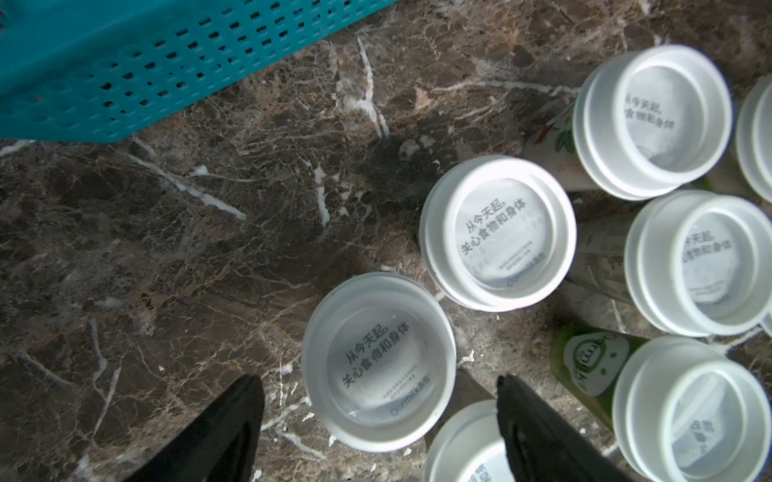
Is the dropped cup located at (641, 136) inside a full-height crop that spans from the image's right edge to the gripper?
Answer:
yes
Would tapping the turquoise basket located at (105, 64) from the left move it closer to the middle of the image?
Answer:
yes
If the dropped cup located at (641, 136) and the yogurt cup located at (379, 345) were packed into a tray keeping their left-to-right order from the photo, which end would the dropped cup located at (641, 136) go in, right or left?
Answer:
right
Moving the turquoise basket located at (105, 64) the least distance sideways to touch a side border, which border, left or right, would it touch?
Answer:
left
